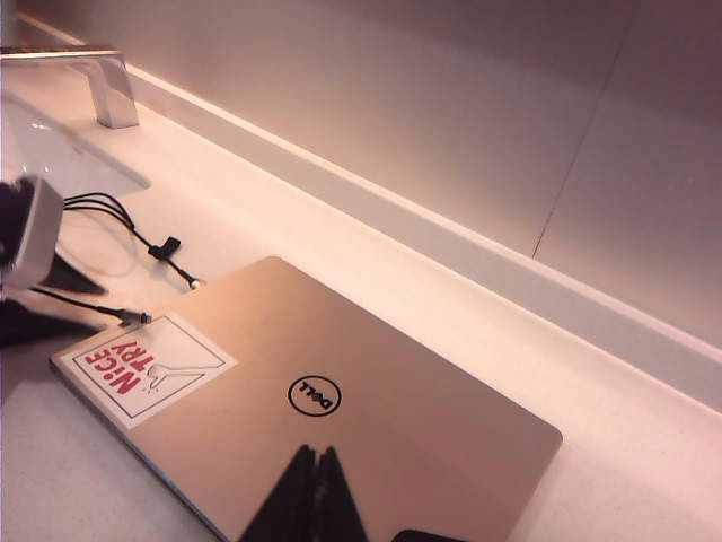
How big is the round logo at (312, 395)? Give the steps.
Physical span ≈ 4.0 cm
Edge pixels: (288, 395), (341, 395)
Span in the image = 341 - 288 = 53 px
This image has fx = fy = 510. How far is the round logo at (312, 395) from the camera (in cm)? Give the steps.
Depth = focal length * physical span / span in the image = 510 * 4.0 / 53 = 38.5 cm
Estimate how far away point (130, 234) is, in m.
0.555
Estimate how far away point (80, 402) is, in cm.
36.8
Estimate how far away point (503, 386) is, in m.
0.463
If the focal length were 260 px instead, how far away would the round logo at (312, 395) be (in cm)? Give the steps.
Depth = focal length * physical span / span in the image = 260 * 4.0 / 53 = 19.6 cm
